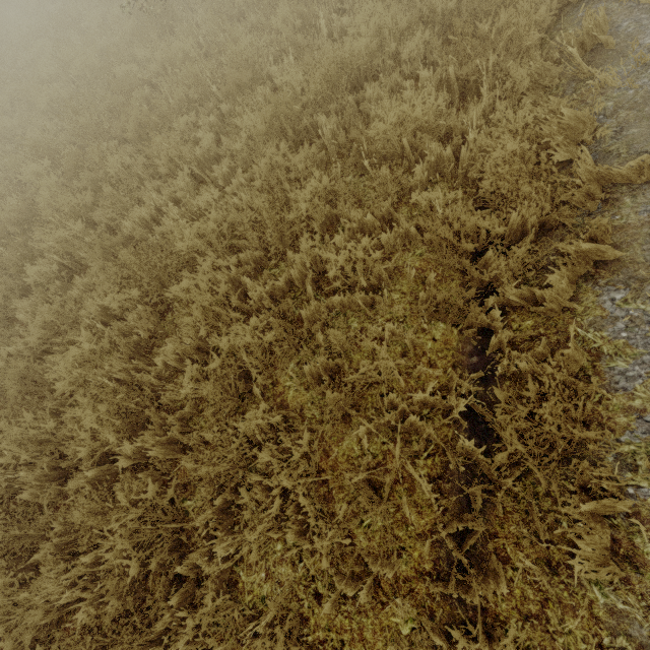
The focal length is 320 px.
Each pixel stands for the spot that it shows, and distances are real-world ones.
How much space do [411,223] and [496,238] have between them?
78 centimetres

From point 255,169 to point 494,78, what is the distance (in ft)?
9.86

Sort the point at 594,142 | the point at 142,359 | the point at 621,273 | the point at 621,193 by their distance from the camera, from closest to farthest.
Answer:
the point at 621,273 < the point at 621,193 < the point at 594,142 < the point at 142,359

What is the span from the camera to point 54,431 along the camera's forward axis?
11.1 ft

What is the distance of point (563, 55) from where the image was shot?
3605 millimetres

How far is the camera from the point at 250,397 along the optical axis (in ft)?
10.6

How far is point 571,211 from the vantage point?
2.84m

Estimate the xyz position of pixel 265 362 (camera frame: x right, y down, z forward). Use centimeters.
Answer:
(-60, 37, 327)

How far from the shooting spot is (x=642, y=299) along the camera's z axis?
224cm

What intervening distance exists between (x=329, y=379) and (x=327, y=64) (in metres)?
3.93

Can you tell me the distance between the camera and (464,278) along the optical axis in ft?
9.90

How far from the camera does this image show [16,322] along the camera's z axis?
4.88m

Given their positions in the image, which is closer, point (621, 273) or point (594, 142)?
point (621, 273)

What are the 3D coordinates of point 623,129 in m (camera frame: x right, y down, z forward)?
(2.58, -1.69, 2.81)

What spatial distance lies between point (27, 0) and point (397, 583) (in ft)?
67.7

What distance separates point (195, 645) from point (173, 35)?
34.4 feet

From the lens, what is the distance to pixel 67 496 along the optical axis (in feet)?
11.0

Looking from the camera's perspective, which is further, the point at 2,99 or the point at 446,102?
the point at 2,99

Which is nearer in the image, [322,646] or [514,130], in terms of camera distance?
[322,646]

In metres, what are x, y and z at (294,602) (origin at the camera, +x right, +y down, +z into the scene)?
(-0.23, 2.05, 2.40)

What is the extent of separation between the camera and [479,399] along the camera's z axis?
2.62 metres

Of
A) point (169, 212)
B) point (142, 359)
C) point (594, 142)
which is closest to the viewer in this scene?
point (594, 142)

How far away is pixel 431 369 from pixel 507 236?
1.41m
